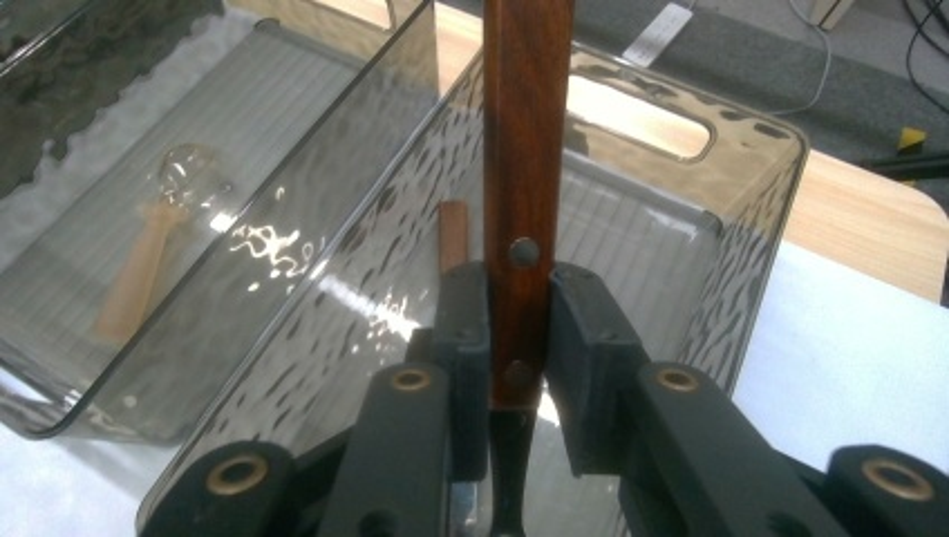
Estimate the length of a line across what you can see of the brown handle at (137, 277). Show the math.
Real span ≈ 7.9 cm
Edges: (110, 341), (170, 204)
Span in the image = √((170 - 110)² + (341 - 204)²) = 150 px
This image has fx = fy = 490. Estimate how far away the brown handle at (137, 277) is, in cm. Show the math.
Depth = focal length · real span / span in the image = 490 · 7.9 / 150 = 25.8 cm
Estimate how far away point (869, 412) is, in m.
0.24
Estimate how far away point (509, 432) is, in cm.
9.3
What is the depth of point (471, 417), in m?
0.07
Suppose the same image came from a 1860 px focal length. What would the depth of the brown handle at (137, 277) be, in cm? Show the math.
Depth = focal length · real span / span in the image = 1860 · 7.9 / 150 = 98.0 cm
